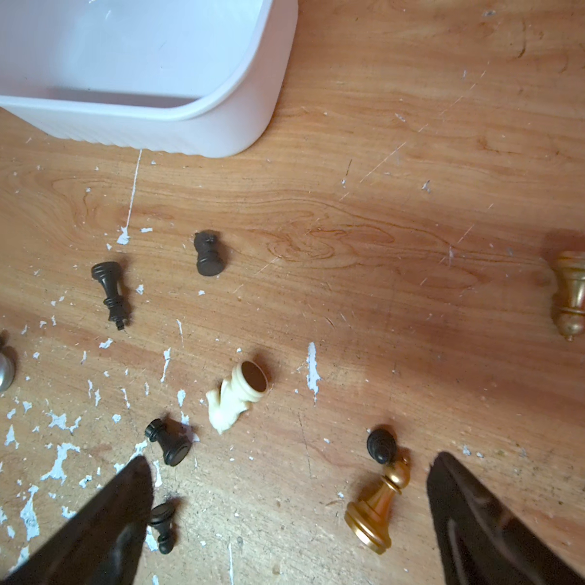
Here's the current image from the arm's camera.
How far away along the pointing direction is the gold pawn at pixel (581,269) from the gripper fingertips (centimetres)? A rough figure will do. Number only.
9
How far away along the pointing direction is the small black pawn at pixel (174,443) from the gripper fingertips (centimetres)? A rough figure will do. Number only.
8
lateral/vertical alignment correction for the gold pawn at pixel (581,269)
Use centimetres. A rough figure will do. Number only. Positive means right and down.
14, -2
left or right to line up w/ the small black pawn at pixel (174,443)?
left
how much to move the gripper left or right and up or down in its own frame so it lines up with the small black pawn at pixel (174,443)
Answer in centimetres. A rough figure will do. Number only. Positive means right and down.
-7, 8
